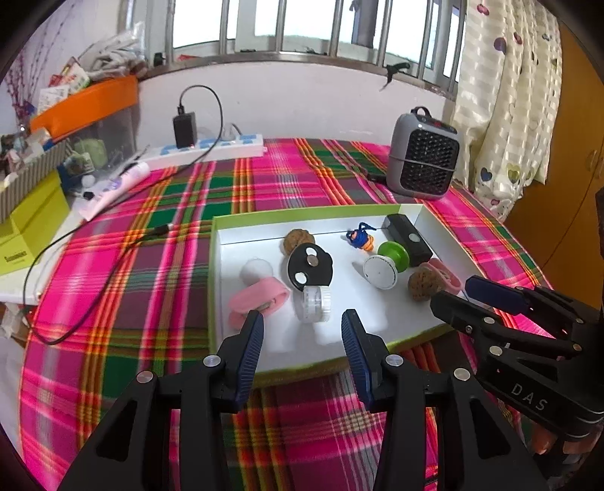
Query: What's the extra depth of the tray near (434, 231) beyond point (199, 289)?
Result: Around 53 mm
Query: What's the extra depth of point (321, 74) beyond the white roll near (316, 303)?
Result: Around 295 mm
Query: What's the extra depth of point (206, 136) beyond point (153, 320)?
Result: Around 352 mm
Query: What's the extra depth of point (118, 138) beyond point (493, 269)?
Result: Around 124 mm
